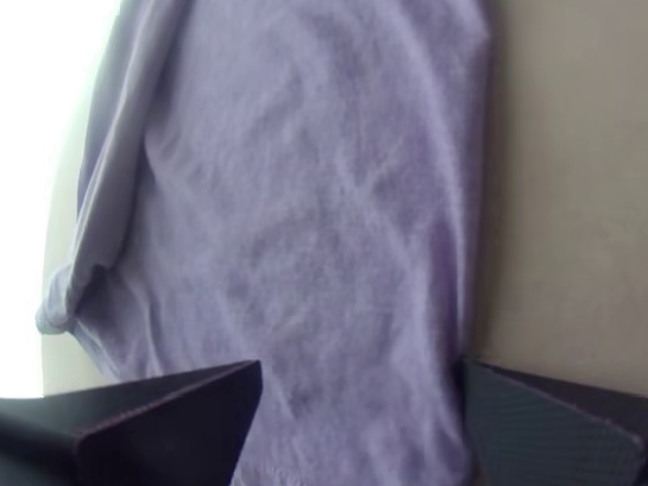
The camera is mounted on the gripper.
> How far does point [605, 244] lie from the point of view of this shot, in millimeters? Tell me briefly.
About 90 mm from the camera.
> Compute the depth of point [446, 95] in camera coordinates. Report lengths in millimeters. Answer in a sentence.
It's 120 mm away.
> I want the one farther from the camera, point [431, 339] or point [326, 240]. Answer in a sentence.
Point [326, 240] is further.
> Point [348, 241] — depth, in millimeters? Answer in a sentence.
I'd say 138 mm.
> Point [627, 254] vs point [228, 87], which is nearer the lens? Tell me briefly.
Closer: point [627, 254]
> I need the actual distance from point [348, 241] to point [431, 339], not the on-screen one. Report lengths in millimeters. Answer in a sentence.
The distance is about 43 mm.
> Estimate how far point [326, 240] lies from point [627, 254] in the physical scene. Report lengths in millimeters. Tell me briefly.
approx 97 mm
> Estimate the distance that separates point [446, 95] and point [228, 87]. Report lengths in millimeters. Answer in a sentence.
It comes to 118 mm.
